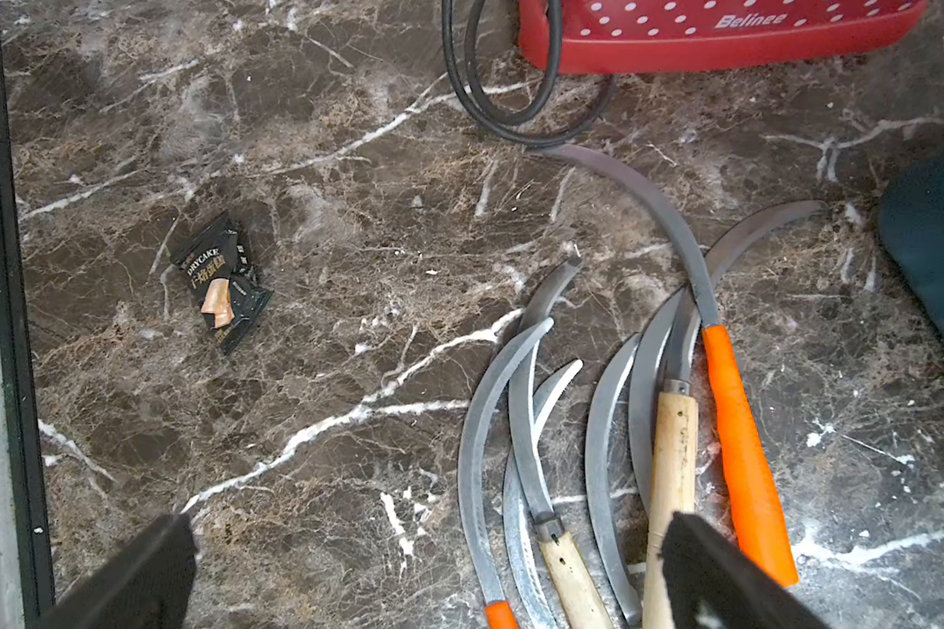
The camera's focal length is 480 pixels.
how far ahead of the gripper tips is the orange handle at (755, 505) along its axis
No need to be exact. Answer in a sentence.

Along where the gripper points, the separation between its tips and the orange handle at (755, 505) is 5 inches.

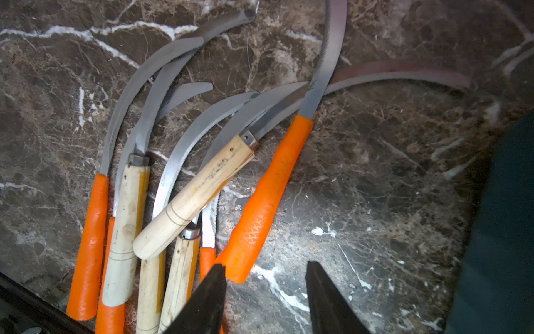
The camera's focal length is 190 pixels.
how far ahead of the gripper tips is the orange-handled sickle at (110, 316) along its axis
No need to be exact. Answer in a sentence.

Along where the gripper points, the separation between its tips and the orange-handled sickle at (110, 316) is 2 inches.

